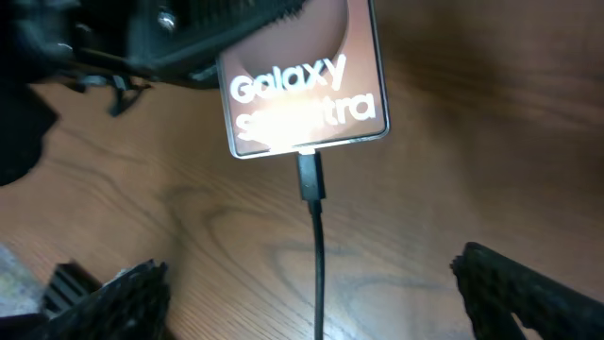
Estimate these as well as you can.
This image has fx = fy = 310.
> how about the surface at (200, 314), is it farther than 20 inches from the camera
no
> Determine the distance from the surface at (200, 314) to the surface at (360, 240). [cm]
approx. 22.5 centimetres
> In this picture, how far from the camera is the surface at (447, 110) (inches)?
approx. 12.9 inches
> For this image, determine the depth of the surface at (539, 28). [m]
approx. 0.314 metres
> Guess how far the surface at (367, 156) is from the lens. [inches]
approx. 13.8 inches
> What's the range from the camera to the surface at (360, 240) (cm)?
approx. 32.8 centimetres
